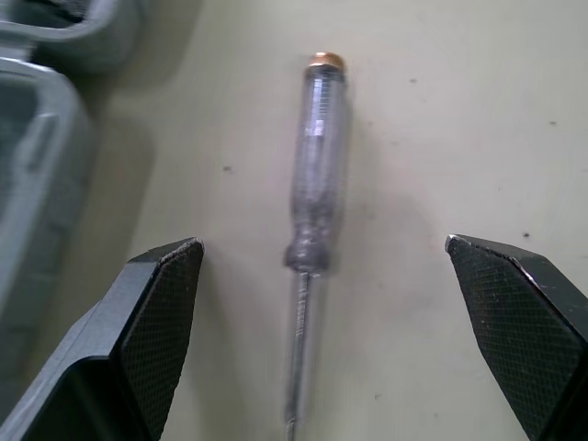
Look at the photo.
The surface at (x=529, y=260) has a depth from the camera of 7 centimetres.
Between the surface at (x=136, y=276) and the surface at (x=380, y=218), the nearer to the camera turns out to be the surface at (x=136, y=276).
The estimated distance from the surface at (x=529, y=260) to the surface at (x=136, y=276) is 8 centimetres.
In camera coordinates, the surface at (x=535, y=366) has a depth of 7 centimetres.
